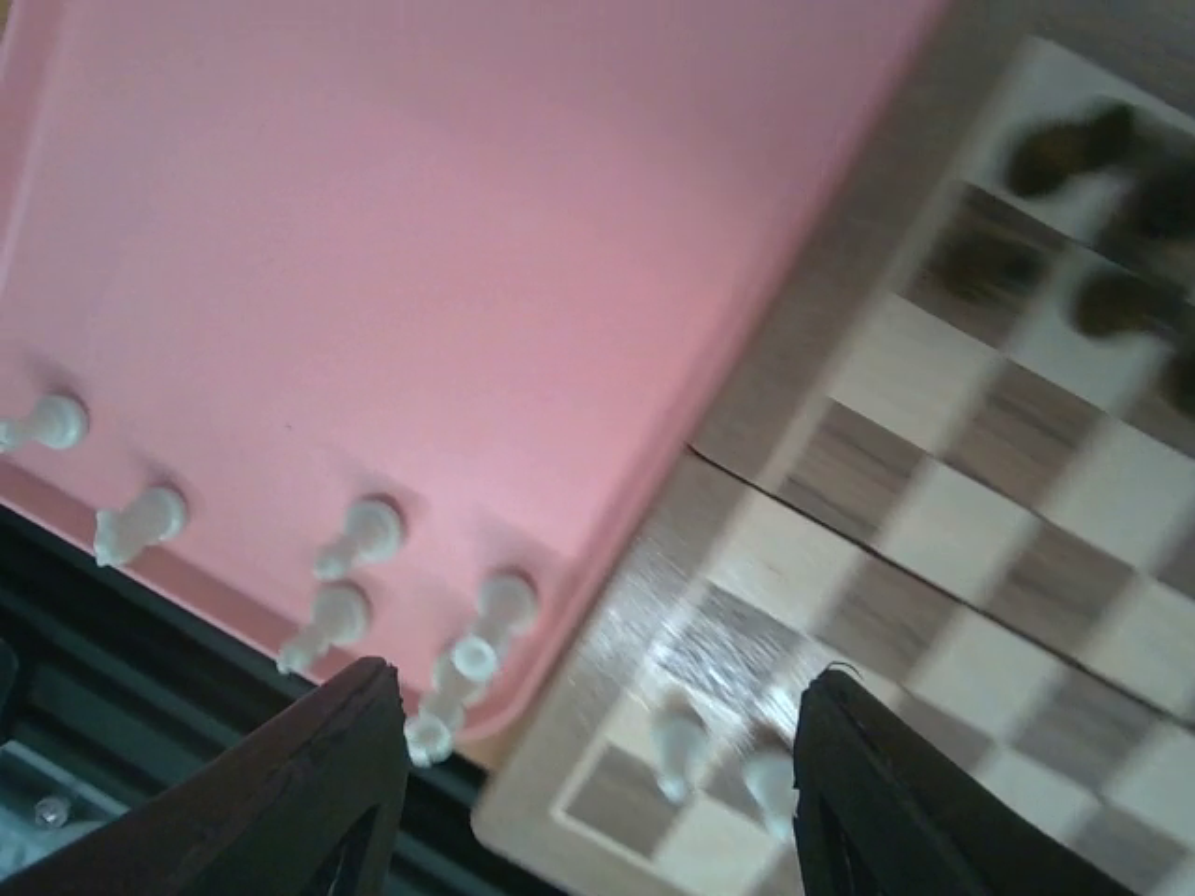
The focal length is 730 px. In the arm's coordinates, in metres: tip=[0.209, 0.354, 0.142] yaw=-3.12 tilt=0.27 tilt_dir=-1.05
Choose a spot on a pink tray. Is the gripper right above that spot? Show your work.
Pink tray: at (441, 256)
Going straight down, the gripper lands at: (661, 492)
Error right in the picture ≈ -0.066 m
Error up in the picture ≈ 0.062 m
Picture right, in the arm's axes = (cos(yaw), sin(yaw)) = (cos(-3.12), sin(-3.12)) = (-1.000, -0.022)
Picture up, in the arm's axes = (-sin(yaw), cos(yaw)) = (0.022, -1.000)
Move = error right × picture right + error up × picture up = -0.066 × (-1.000, -0.022) + 0.062 × (0.022, -1.000) = (0.067, -0.061) m
Target = tip + move = (0.209, 0.354) + (0.067, -0.061) = (0.276, 0.293) m
Length of the move = √(0.067² + (-0.061)²) = 0.091 m
Lined up (within 0.02 m)? 0.091 ≥ 0.02, so no
